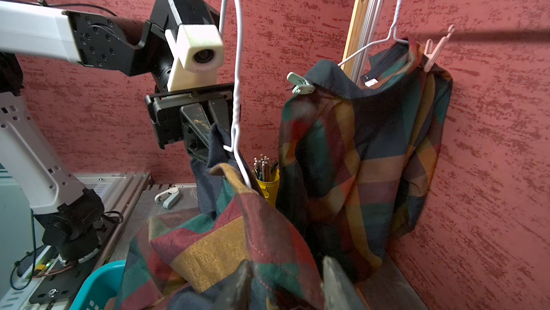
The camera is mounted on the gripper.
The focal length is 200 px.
1. Are my finger tips less than 60 cm off from the pale peach clothespin at (x=432, y=55)?
yes
